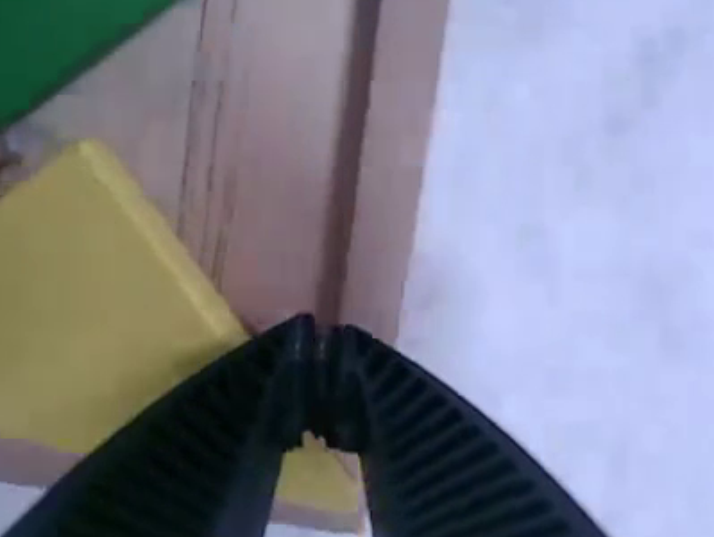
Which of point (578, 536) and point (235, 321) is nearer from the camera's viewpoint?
point (578, 536)

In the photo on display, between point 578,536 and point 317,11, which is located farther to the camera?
point 317,11

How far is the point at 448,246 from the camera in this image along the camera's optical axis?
0.427 ft

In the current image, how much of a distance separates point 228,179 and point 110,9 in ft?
0.099

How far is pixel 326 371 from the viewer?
0.126 meters

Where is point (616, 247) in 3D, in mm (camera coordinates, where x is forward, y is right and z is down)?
(128, 41, -3)

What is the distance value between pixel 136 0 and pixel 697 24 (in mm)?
83

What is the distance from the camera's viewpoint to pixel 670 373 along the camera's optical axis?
133 millimetres

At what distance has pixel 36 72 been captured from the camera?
0.119 m

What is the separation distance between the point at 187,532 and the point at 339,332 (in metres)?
0.045

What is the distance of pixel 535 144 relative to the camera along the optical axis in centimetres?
12.6

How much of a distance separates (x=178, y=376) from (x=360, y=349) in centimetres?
3.1

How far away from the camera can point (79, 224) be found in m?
0.125

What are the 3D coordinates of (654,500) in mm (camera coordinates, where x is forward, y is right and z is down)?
(139, 51, 40)

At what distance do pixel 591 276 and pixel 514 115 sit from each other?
0.095 feet

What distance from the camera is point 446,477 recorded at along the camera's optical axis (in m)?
0.098

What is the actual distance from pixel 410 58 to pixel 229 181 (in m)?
0.034

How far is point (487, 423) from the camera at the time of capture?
0.352 feet

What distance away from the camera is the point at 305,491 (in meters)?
0.133

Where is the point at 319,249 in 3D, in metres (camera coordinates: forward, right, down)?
(0.130, -0.006, -0.003)
